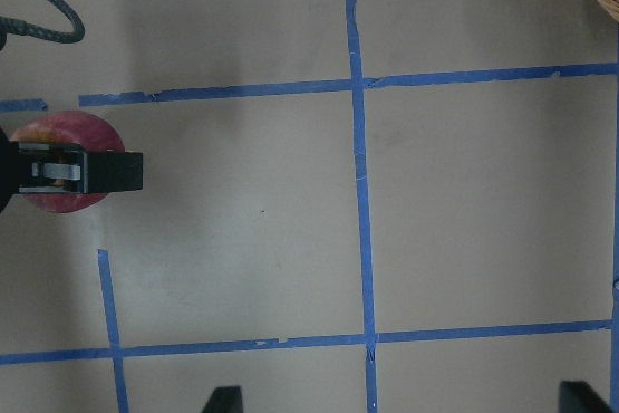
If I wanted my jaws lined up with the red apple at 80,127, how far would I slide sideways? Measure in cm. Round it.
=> left by 23
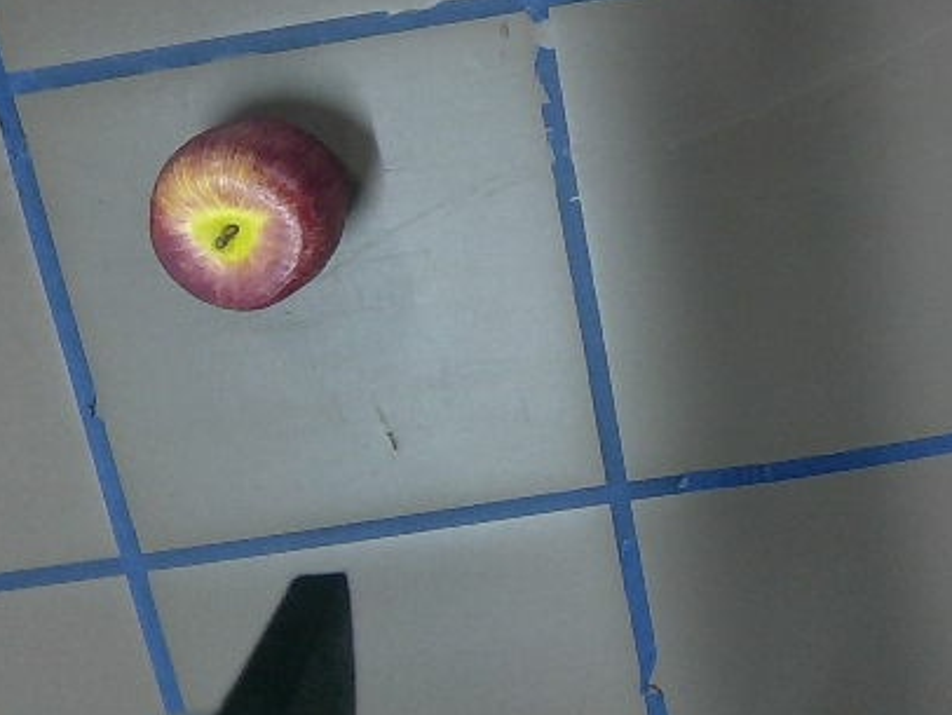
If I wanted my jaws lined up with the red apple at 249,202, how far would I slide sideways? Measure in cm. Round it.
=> left by 15
